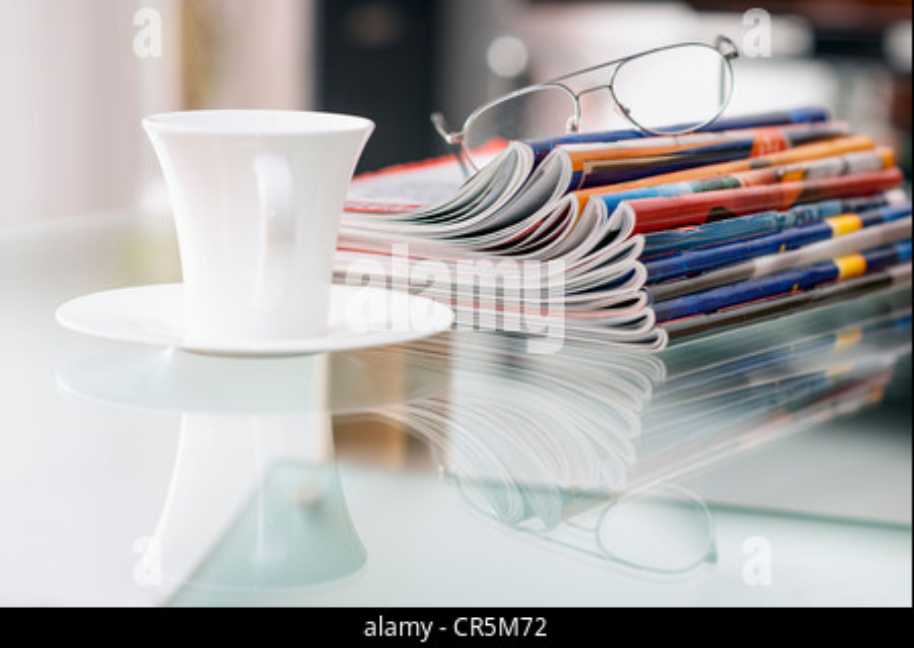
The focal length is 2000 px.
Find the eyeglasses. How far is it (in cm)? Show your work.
Position in the image: (626, 86)
Edges: (443, 135), (732, 70)
Apparent span = √((732 - 443)² + (135 - 70)²) = 296 px
Actual span ≈ 13.5 cm
Depth = focal length · actual span / apparent span = 2000 · 13.5 / 296 = 91.2 cm
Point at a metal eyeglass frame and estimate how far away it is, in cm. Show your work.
Position in the image: (622, 110)
Edges: (435, 126), (732, 70)
Apparent span = √((732 - 435)² + (126 - 70)²) = 302 px
Actual span ≈ 14.4 cm
Depth = focal length · actual span / apparent span = 2000 · 14.4 / 302 = 95.4 cm
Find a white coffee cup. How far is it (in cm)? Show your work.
Position in the image: (256, 216)
Edges: (254, 340), (258, 110)
Apparent span = √((258 - 254)² + (340 - 110)²) = 230 px
Actual span ≈ 8.2 cm
Depth = focal length · actual span / apparent span = 2000 · 8.2 / 230 = 71.3 cm
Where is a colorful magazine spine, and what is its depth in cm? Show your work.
Position in the image: (762, 177)
Edges: (592, 198), (892, 157)
Apparent span = √((892 - 592)² + (198 - 157)²) = 303 px
Actual span ≈ 13.8 cm
Depth = focal length · actual span / apparent span = 2000 · 13.8 / 303 = 91.1 cm
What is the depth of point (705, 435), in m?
0.67
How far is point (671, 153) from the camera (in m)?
0.83
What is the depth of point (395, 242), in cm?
80.7
